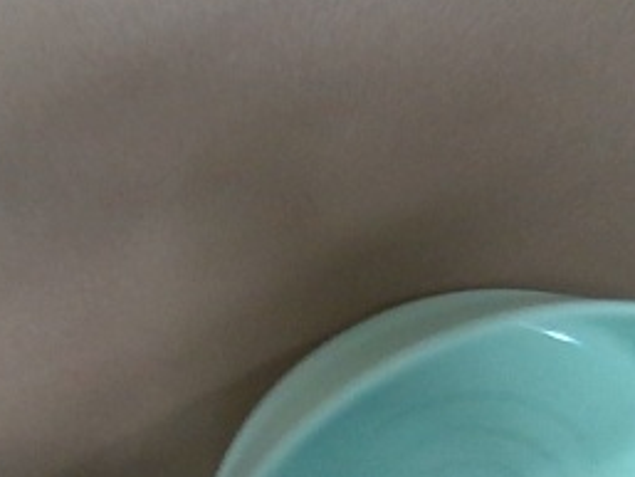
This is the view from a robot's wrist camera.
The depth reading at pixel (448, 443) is 19 centimeters.
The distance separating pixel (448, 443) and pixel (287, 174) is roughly 7 centimeters.
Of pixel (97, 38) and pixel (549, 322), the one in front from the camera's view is pixel (97, 38).
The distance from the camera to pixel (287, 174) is 16 centimeters.
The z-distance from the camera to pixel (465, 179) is 16 centimeters.
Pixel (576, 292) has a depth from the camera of 17 centimeters.
